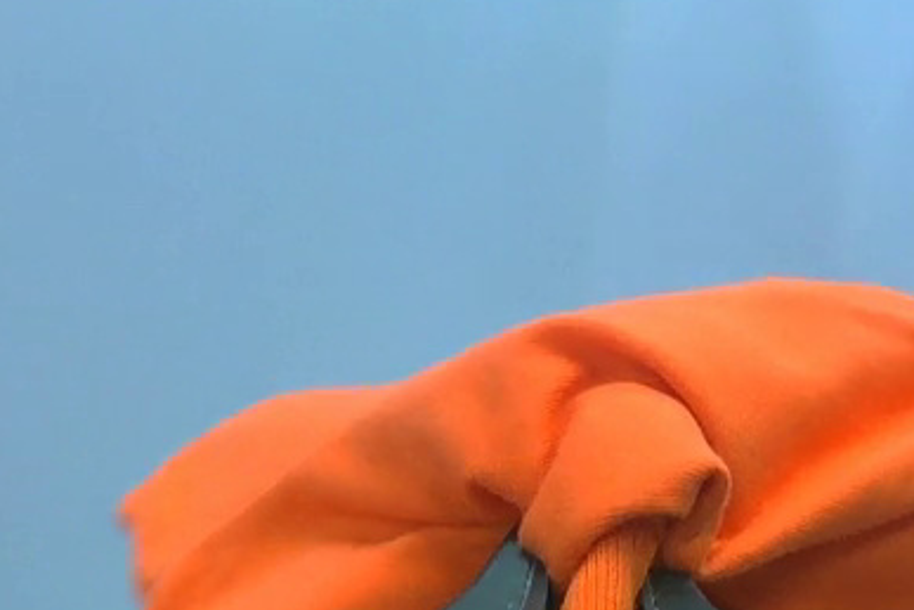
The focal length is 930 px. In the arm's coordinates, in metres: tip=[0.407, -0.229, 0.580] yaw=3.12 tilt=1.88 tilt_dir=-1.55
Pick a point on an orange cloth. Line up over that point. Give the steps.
Orange cloth: pixel (882, 483)
Where the gripper would land: (589, 539)
Error right in the image ≈ 0.036 m
Error up in the image ≈ -0.014 m (as if seen from straight overhead; perspective puts the point's pixel above the landing spot)
Image right, in the arm's axes = (cos(yaw), sin(yaw)) = (cos(3.12), sin(3.12)) = (-1.000, 0.022)
Image up, in the arm's axes = (-sin(yaw), cos(yaw)) = (-0.022, -1.000)
Move = error right * image right + error up * image up = 0.036 * (-1.000, 0.022) + (-0.014) * (-0.022, -1.000) = (-0.036, 0.015) m
New position = tip + move = (0.407, -0.229) + (-0.036, 0.015) = (0.371, -0.214) m
Distance to move = sqrt((-0.036)^2 + 0.015^2) = 0.039 m
Lined up already (within 0.02 m)? 0.039 >= 0.02, so no
